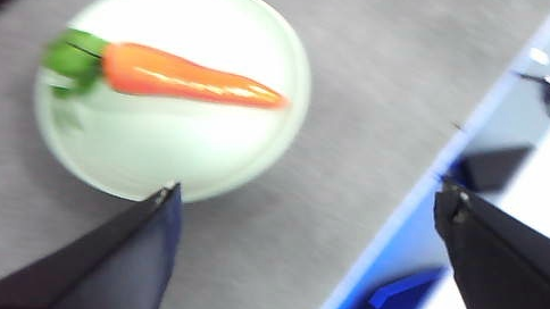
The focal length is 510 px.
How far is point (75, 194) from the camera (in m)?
0.38
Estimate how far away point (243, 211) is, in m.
0.38
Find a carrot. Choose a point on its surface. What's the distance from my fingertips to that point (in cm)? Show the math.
Where the fingertips would meet: pixel (310, 198), depth ≈ 13.3 cm
Carrot: pixel (136, 69), depth ≈ 40.1 cm
Forward = object depth - fingertip depth = 40.1 - 13.3 = 26.8 cm
Right of the fingertips ≈ -13.5 cm
Down from the fingertips ≈ -4.6 cm
Distance = √(forward² + right² + down²) = √(26.8² + (-13.5)² + (-4.6)²) = 30.4 cm
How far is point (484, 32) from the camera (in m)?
0.48
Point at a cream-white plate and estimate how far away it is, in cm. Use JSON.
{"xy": [128, 144], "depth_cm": 39.9}
